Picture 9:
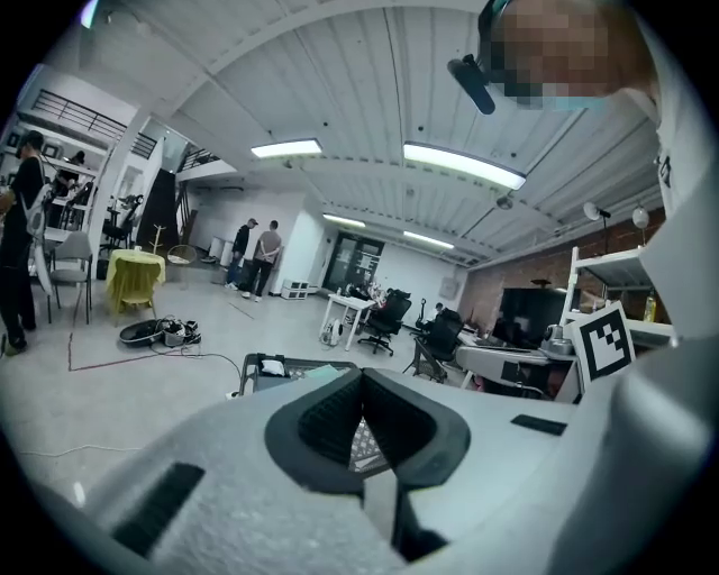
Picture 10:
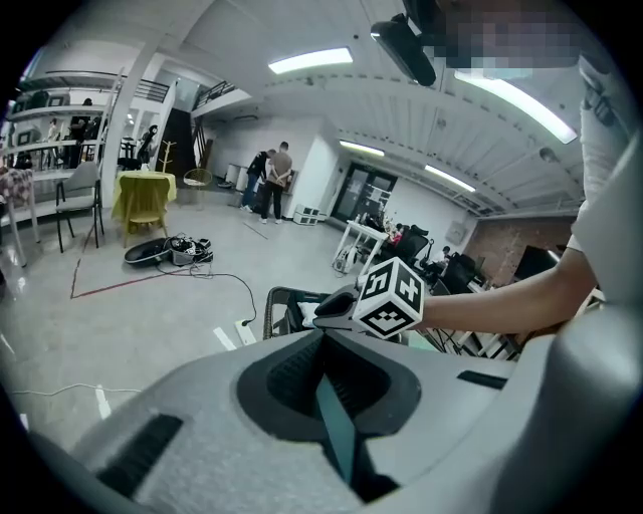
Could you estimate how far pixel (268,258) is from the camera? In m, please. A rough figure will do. 1.9
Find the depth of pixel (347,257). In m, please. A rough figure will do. 2.2
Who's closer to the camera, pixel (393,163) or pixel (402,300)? pixel (402,300)
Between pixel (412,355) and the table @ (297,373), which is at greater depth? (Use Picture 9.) pixel (412,355)
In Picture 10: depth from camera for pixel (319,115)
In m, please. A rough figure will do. 3.0
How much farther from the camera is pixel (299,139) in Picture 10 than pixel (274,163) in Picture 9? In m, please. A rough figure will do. 0.6
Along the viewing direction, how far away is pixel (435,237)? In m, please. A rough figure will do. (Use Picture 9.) 3.9
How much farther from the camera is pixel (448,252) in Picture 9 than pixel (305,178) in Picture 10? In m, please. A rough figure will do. 0.9
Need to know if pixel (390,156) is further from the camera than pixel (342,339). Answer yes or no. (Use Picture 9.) no
